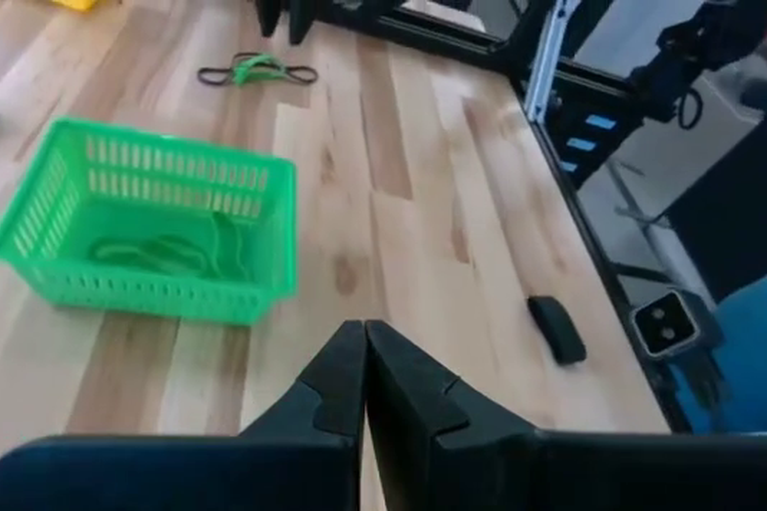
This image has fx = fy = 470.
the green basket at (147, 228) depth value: 0.316 meters
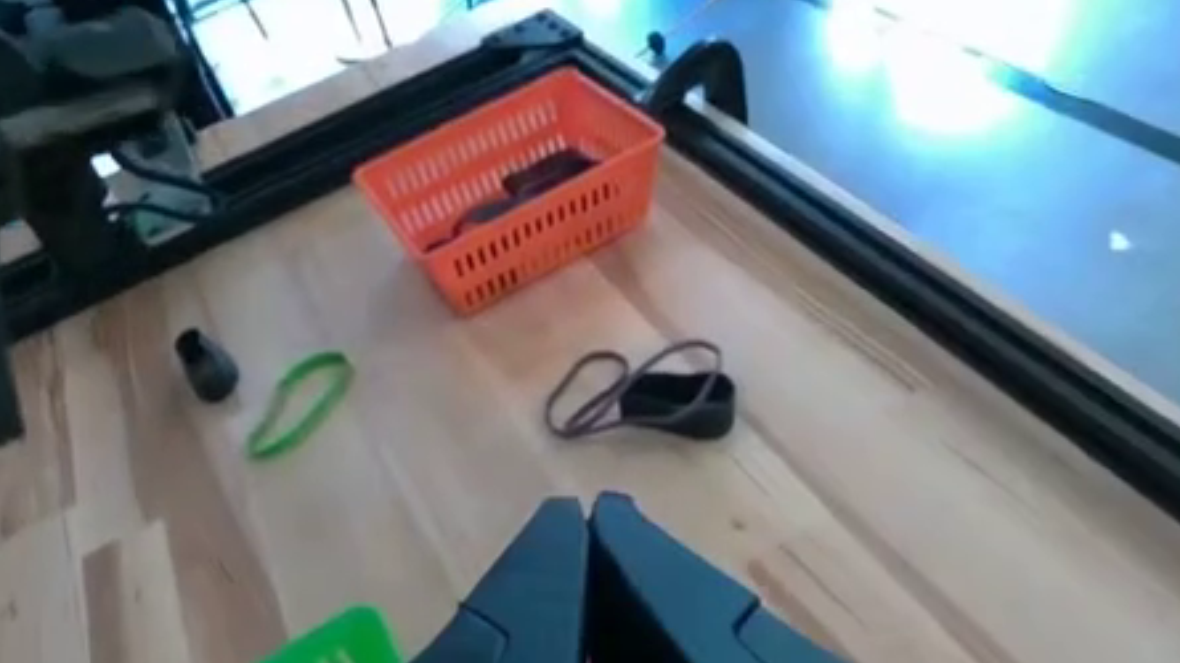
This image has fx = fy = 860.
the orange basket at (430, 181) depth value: 0.527 meters
